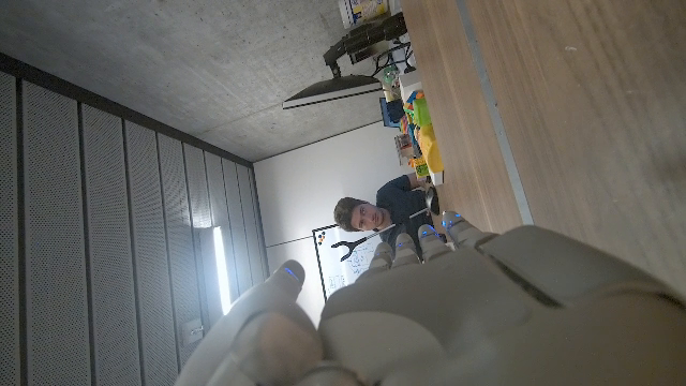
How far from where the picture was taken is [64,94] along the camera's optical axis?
46.31 inches

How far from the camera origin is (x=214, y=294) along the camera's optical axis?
5.432 ft

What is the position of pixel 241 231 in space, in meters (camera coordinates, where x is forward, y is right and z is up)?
(2.194, -0.946, -0.222)

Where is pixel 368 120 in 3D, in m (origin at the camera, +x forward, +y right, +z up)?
(2.324, 0.235, 0.758)

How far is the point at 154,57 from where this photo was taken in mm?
1171

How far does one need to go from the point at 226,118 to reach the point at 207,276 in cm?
106.5

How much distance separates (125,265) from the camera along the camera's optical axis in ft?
4.139

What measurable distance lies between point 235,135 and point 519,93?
2189 mm

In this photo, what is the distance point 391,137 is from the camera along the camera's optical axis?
2365mm

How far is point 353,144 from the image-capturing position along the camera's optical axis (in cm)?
242.6

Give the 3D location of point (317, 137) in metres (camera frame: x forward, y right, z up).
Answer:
(2.414, -0.268, 0.627)

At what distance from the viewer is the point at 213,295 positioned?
65.20 inches

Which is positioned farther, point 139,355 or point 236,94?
point 236,94

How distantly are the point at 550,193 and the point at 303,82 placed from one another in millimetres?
1648

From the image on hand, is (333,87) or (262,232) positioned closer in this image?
(333,87)

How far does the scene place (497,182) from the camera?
0.260m

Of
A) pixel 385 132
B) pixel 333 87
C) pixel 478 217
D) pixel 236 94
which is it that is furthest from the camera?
pixel 385 132

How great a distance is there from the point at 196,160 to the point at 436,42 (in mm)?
2024

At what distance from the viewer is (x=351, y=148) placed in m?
2.426

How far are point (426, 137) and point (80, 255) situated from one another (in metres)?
1.552

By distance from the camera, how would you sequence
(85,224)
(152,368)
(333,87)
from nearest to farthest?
(333,87) < (85,224) < (152,368)

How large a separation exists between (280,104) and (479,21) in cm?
172.6

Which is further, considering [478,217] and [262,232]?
[262,232]
